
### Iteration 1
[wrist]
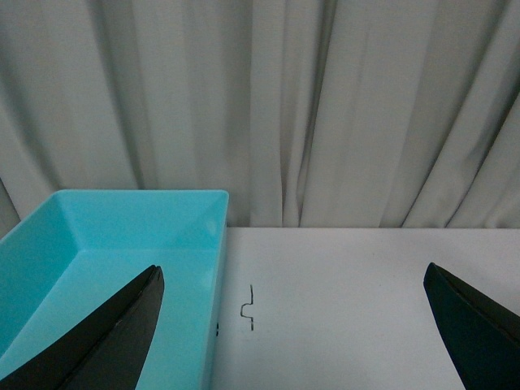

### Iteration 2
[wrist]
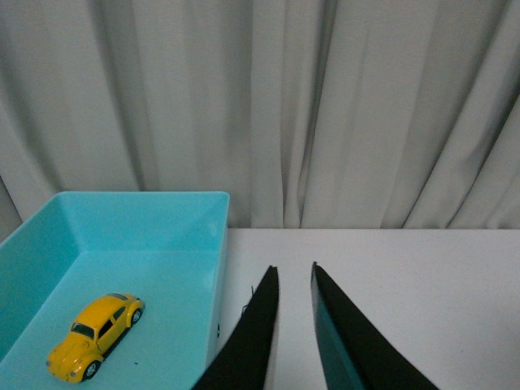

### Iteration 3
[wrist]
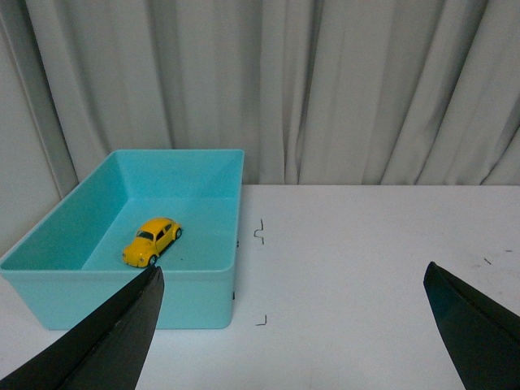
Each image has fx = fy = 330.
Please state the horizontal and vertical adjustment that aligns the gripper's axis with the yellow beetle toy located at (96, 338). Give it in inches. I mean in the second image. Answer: 6.8 left and 8.4 down
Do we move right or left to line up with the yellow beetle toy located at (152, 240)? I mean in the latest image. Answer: left
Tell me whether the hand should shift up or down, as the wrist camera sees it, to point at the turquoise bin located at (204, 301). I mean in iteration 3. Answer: down
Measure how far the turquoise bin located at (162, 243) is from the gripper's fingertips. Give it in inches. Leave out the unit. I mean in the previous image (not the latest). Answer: 16.5
